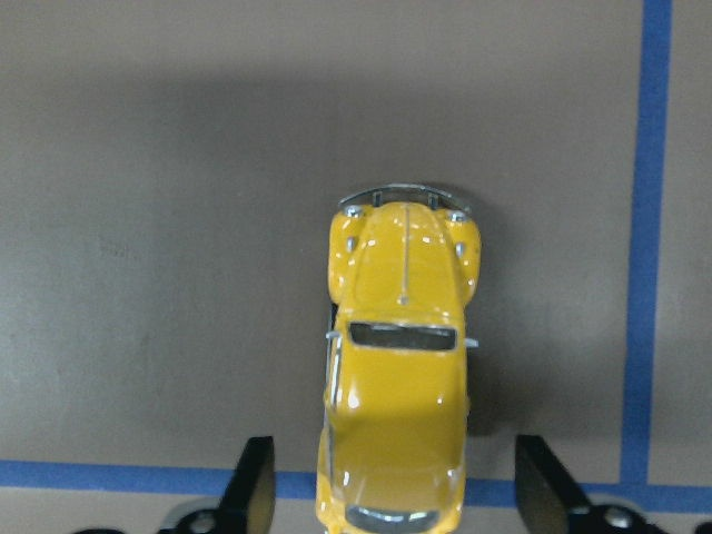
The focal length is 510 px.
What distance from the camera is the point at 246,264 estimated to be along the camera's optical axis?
0.609 ft

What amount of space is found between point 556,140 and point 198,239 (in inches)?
5.20

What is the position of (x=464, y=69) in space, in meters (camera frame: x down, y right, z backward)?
(-0.069, 0.036, -0.181)

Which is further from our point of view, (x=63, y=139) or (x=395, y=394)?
(x=63, y=139)

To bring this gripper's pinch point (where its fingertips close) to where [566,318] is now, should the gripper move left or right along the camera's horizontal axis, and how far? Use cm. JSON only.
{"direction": "right", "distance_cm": 6.2}

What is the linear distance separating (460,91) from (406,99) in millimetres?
19

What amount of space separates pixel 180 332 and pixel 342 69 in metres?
0.111

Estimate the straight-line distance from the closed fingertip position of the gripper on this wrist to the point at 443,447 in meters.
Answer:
0.023

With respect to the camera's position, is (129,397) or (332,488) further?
(129,397)

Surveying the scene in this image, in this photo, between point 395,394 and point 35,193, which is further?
point 35,193

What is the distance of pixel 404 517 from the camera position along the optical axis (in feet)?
0.473

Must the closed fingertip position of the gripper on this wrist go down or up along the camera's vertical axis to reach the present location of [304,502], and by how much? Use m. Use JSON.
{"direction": "down", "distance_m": 0.028}

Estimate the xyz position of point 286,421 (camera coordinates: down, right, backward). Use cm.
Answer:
(5.6, -2.7, -18.8)

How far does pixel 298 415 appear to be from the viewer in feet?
0.615

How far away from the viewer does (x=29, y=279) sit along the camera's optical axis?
0.615ft

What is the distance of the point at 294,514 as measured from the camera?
0.620 feet

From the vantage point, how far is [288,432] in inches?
7.39

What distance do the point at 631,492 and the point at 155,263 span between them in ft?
0.627

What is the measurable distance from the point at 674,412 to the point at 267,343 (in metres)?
0.149

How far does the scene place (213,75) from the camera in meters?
0.183

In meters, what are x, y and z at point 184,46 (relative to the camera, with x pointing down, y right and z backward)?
(-0.078, -0.063, -0.183)

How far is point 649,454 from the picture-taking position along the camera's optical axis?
0.607ft

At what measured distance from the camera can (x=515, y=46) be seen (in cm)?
18.0

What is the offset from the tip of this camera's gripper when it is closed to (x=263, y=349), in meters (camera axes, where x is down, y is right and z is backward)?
(-0.028, -0.047, -0.026)

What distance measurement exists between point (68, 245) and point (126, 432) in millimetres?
72
